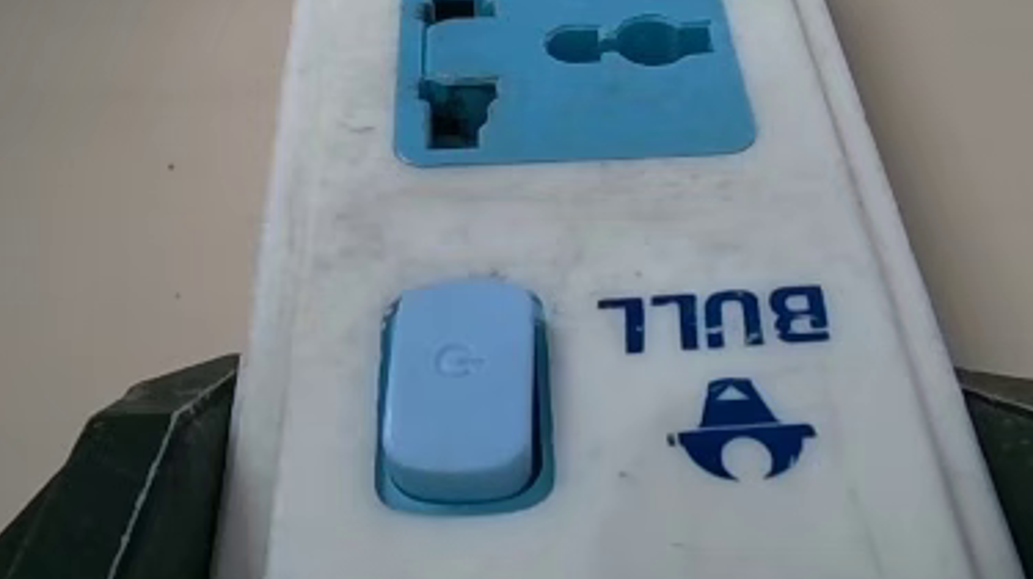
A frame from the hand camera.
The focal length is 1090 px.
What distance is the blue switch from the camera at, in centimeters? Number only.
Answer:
7.6
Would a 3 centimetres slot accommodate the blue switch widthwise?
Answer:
yes
